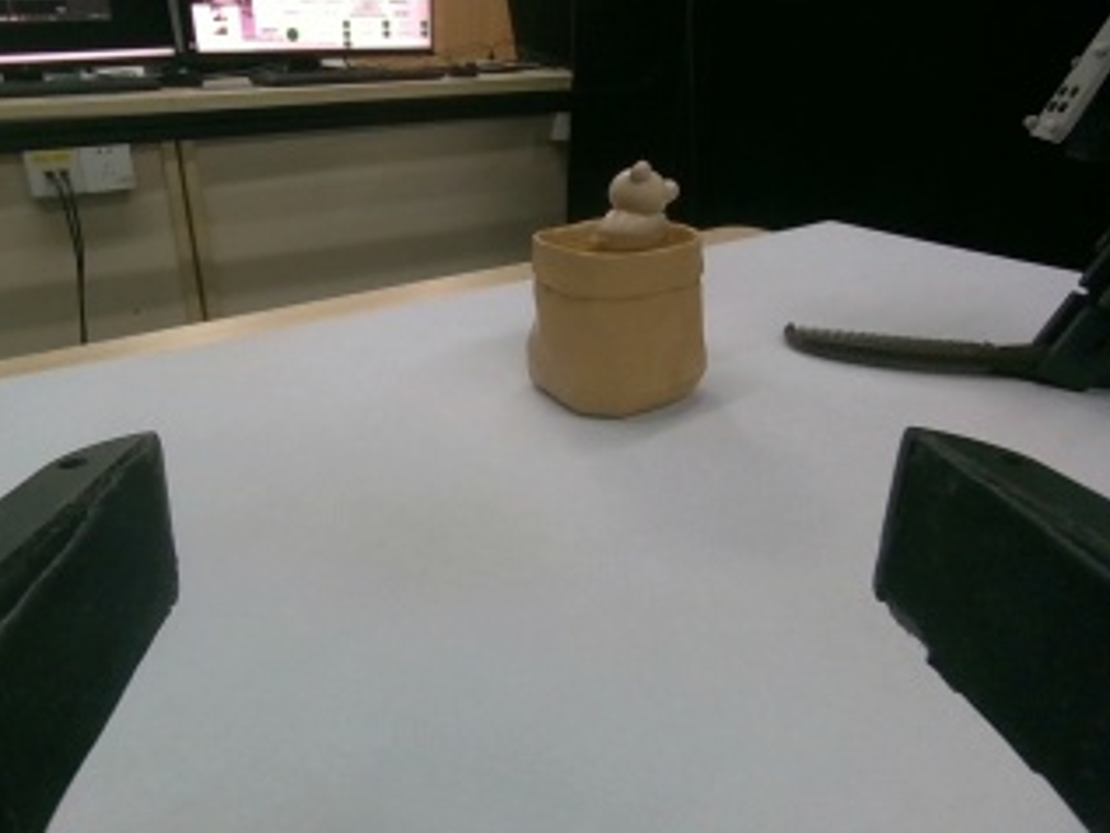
I'd like to know the width of the cup. Measure in cm. Round it. Don't use digits. Answer: Eight centimetres.
depth of the cup
Measure in cm. Round it. Don't use digits. Answer: Thirty-three centimetres.
